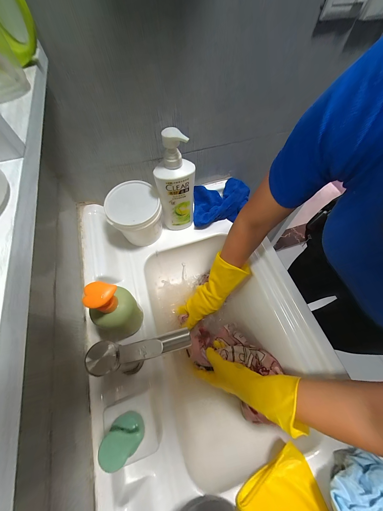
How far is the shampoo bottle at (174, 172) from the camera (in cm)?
43.7
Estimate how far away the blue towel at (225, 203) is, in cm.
54.8
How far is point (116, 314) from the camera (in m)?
0.28
